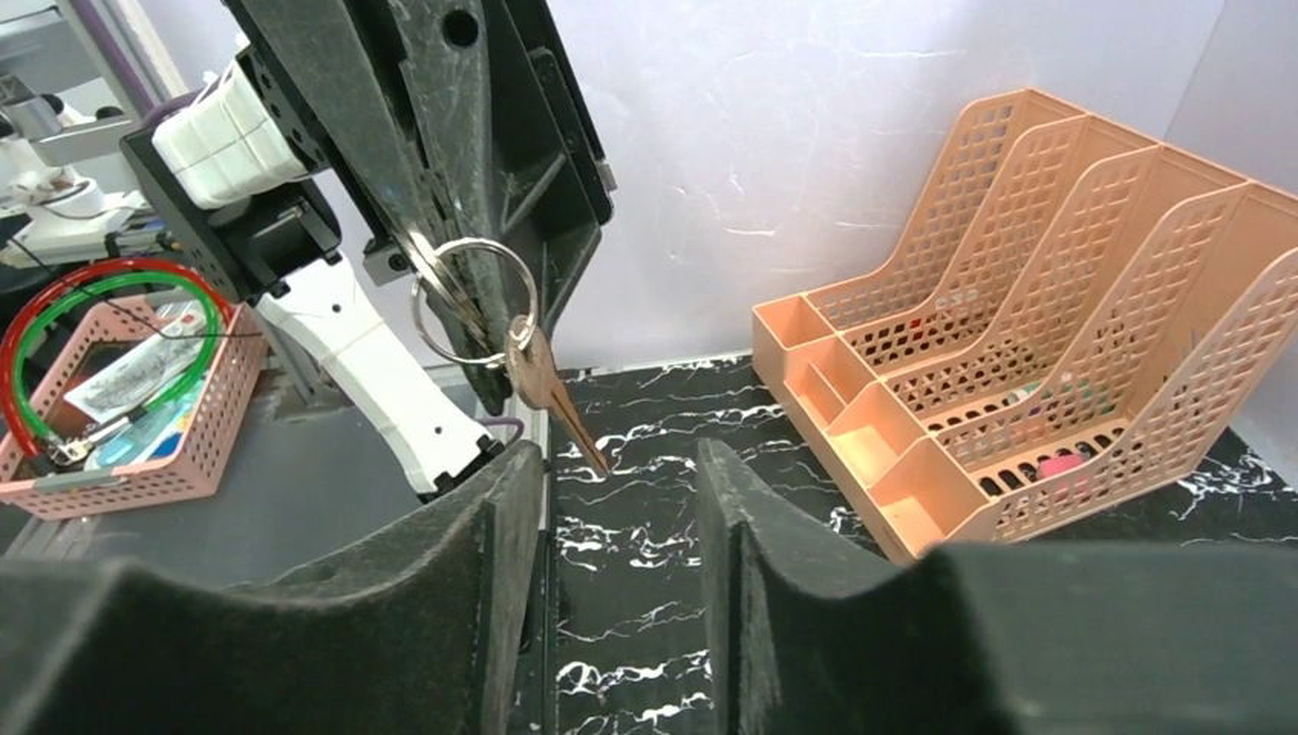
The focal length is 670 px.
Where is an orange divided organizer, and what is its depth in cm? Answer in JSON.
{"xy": [1038, 328], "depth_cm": 68.8}
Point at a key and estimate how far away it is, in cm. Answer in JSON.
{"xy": [528, 360], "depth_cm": 13.0}
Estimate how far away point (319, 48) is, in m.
0.144
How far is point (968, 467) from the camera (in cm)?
66.5
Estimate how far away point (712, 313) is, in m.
0.852
